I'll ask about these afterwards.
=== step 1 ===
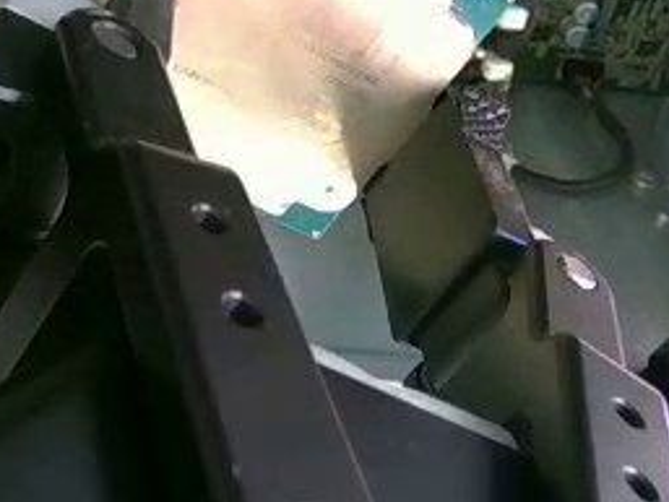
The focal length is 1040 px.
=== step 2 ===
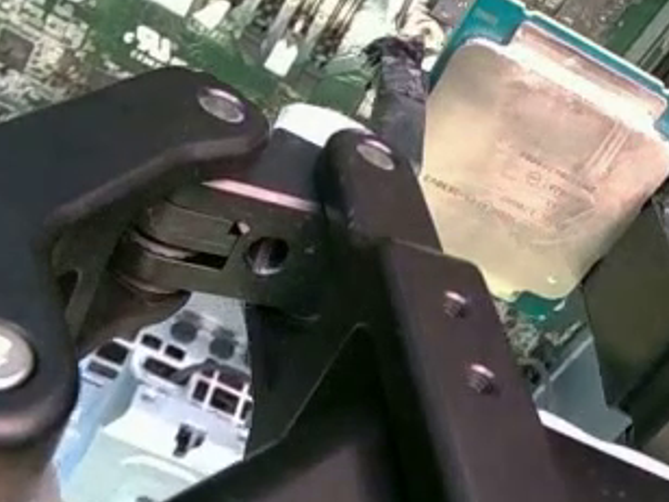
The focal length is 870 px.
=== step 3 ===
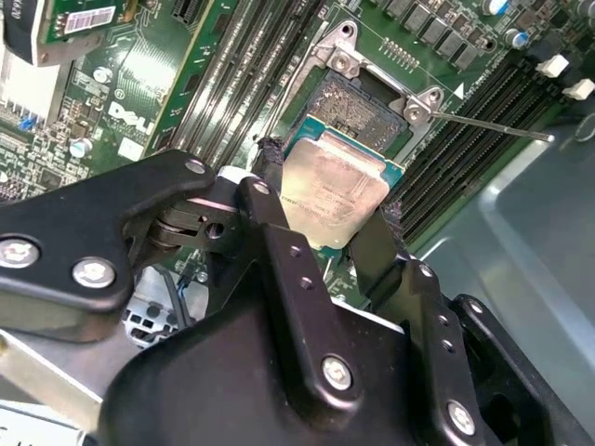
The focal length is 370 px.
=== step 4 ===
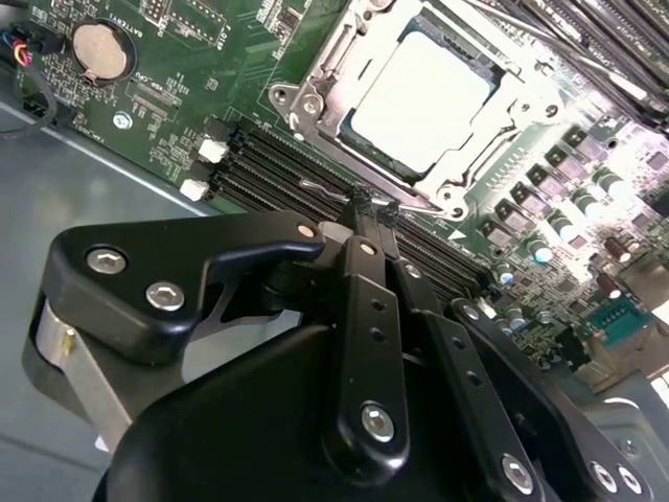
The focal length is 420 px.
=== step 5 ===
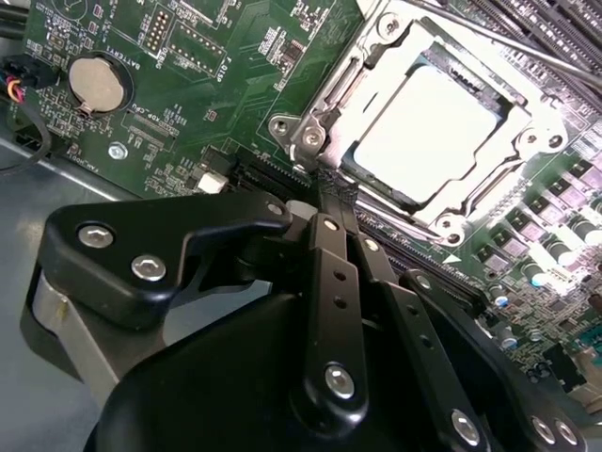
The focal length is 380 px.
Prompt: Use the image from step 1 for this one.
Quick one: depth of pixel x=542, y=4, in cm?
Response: 34.5 centimeters.

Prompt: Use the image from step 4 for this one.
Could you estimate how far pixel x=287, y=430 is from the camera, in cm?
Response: 6.3 centimeters.

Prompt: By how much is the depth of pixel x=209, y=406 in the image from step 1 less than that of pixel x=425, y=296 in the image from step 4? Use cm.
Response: 4.4 centimeters.

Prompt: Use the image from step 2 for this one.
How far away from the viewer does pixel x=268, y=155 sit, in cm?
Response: 11.1 centimeters.

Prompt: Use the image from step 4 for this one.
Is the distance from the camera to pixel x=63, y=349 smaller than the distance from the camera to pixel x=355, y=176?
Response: Yes.

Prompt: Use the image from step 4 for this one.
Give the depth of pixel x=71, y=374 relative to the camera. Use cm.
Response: 7.3 centimeters.

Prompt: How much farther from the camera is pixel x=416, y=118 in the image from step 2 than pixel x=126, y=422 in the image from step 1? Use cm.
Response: 5.6 centimeters.

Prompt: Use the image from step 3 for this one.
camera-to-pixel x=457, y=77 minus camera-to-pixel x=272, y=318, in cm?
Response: 11.0 centimeters.

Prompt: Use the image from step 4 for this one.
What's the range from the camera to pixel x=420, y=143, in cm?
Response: 16.8 centimeters.

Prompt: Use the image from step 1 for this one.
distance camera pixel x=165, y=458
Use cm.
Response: 7.1 centimeters.

